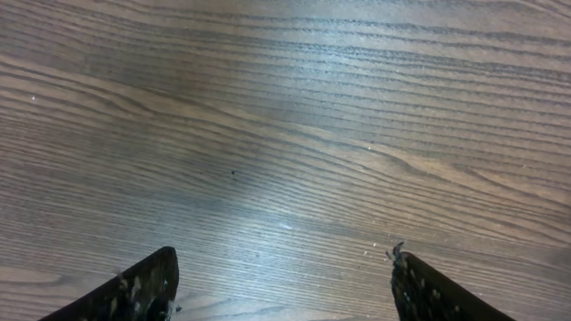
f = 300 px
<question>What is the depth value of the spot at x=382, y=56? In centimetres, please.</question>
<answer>20.4 centimetres</answer>
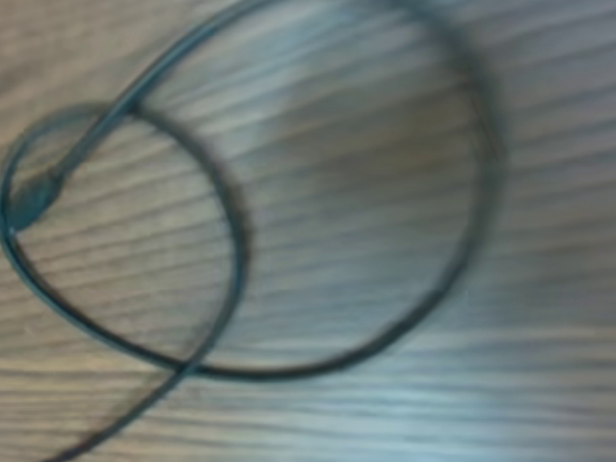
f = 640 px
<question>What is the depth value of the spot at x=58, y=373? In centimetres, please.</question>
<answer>27.0 centimetres</answer>
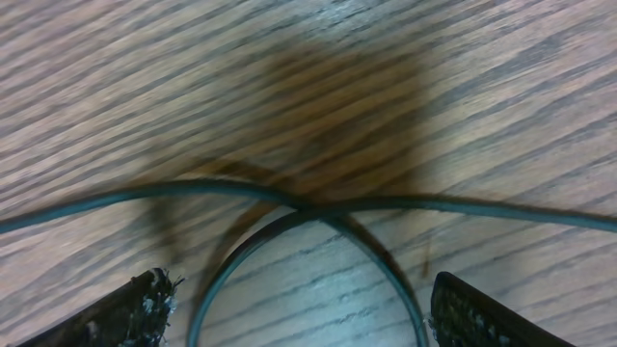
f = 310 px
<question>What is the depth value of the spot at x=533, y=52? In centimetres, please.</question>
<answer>8.4 centimetres</answer>
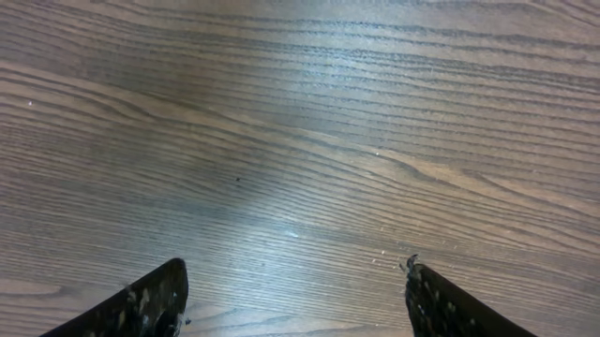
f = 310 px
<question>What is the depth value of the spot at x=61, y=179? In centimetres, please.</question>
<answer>20.8 centimetres</answer>
